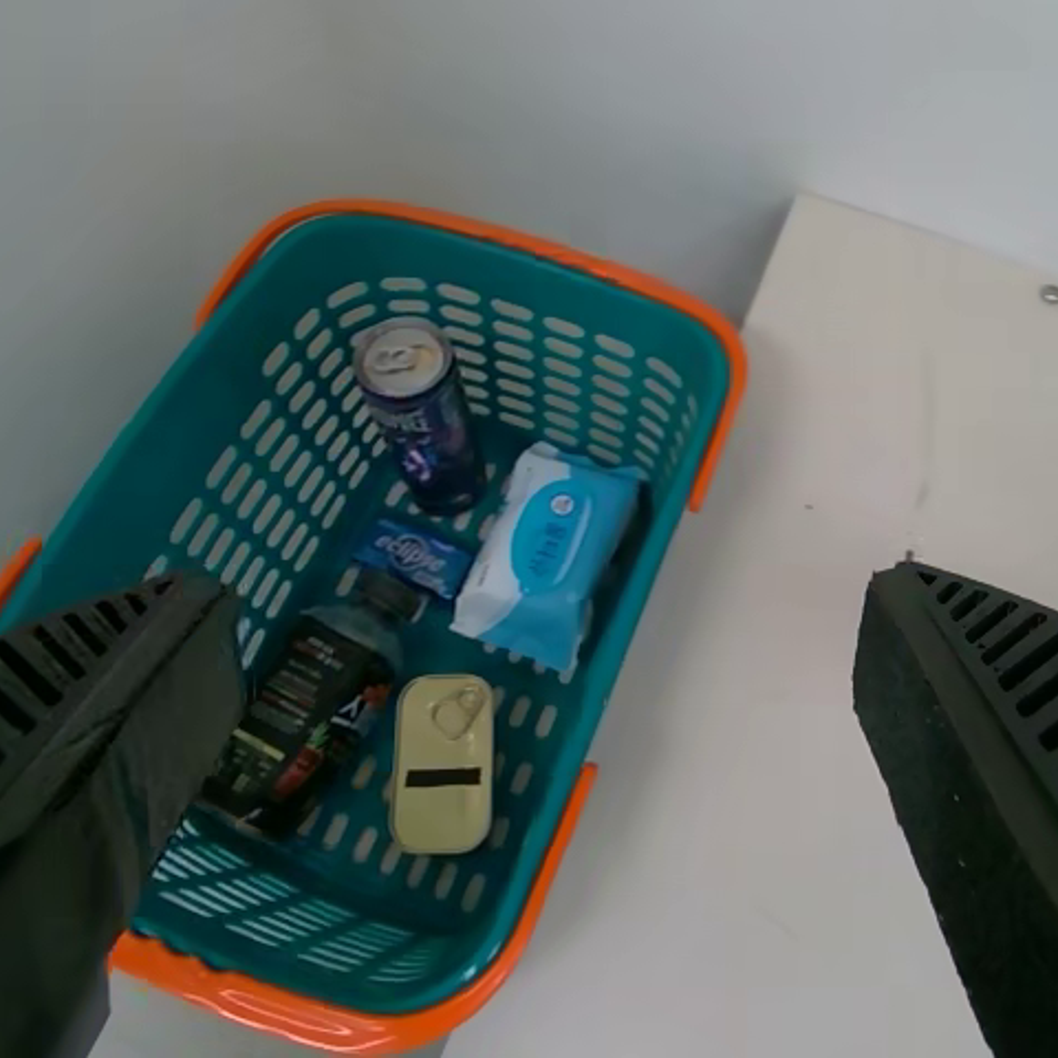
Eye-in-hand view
The dark bottle near (314, 702) appears at a camera distance of 48.6 centimeters.
The breadth of the can near (424, 422) is about 5.1 centimeters.
Taking its longest dimension, the yellowish tin near (446, 763) measures about 9.9 centimeters.
Measured across, the yellowish tin near (446, 763) comes to 5.6 centimeters.
The real-world distance between the basket near (662, 340) and the small blue box near (419, 554) is approximately 21.8 centimeters.
Of the yellowish tin near (446, 763) and the small blue box near (419, 554), the one in front from the camera's view is the yellowish tin.
